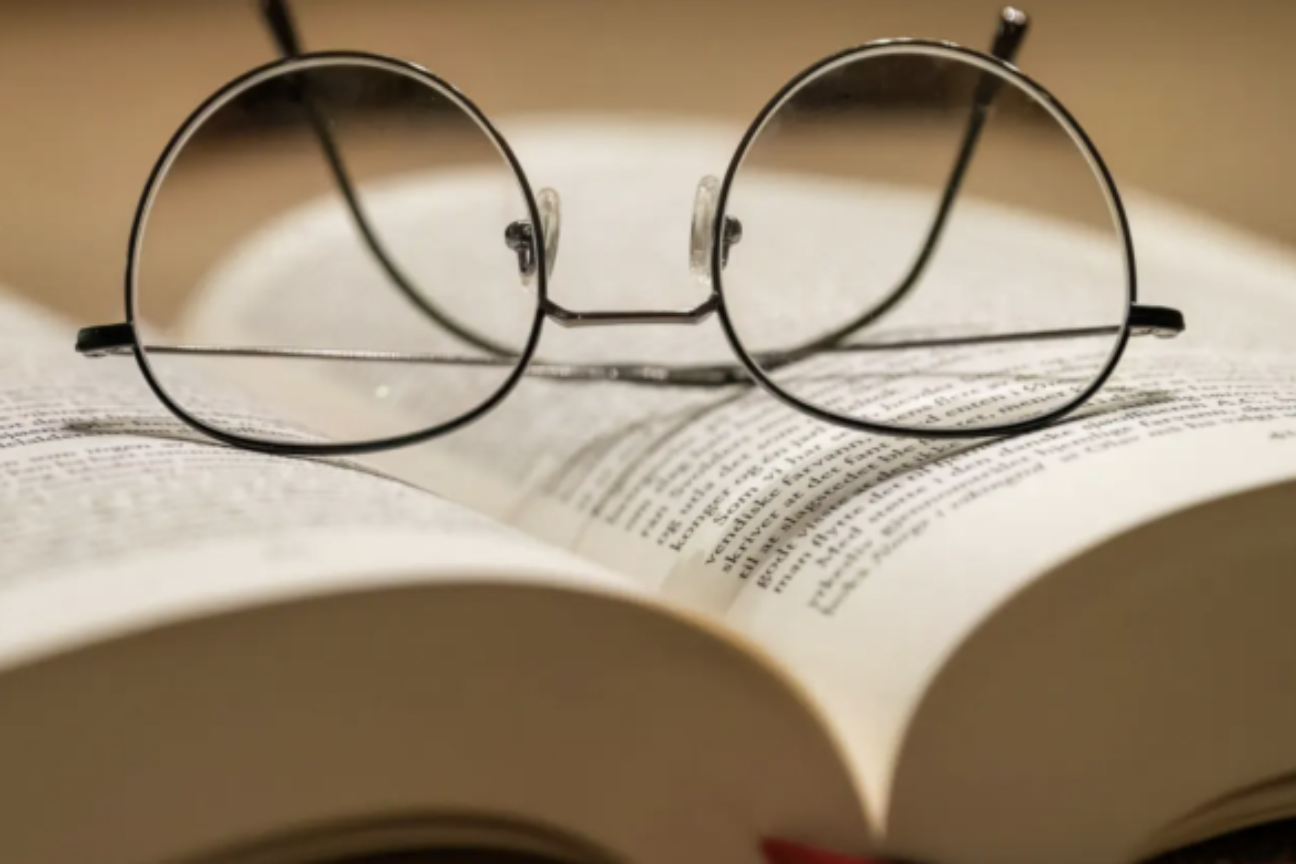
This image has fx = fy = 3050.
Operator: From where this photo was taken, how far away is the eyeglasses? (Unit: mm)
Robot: Approximately 413mm.
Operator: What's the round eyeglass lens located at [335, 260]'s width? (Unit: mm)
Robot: Probably around 51mm.
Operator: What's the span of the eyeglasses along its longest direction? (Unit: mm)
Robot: 128mm or so.
